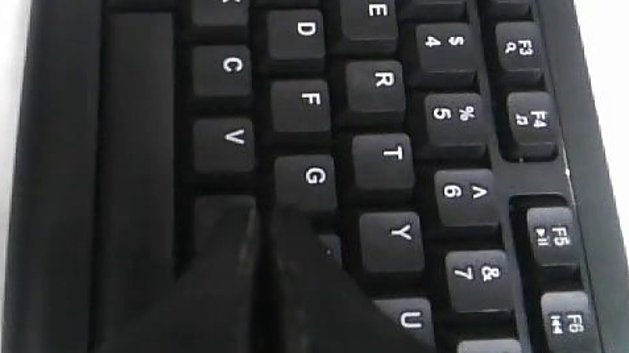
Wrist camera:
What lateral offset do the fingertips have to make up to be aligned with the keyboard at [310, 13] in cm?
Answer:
right 1.3 centimetres
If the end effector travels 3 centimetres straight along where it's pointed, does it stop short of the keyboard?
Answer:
yes
